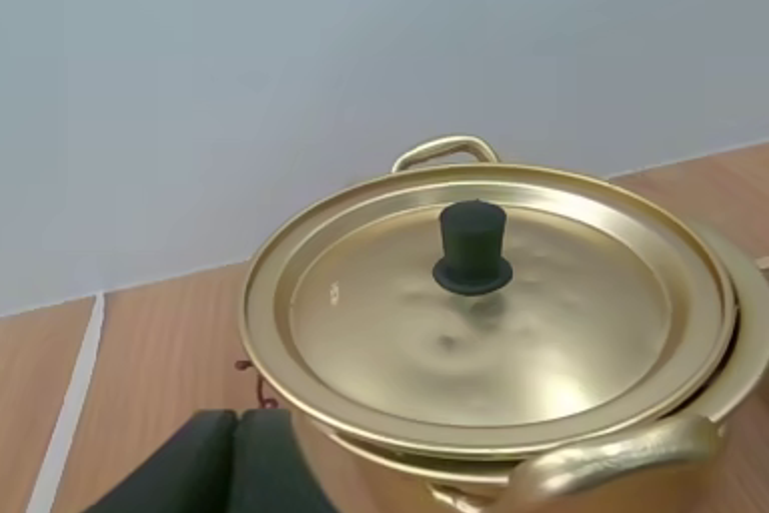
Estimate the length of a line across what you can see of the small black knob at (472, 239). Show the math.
Actual span ≈ 3.2 cm
Edges: (472, 201), (472, 295)
Apparent span = 295 − 201 = 94 px
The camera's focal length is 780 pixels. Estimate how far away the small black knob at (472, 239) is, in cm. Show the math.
Distance = focal length × actual span ÷ apparent span = 780 × 3.2 ÷ 94 = 26.6 cm
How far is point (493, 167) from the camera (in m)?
0.339
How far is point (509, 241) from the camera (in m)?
0.294
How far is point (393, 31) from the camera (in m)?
0.425
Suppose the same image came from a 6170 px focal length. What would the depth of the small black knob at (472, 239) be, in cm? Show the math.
Distance = focal length × actual span ÷ apparent span = 6170 × 3.2 ÷ 94 = 210.0 cm
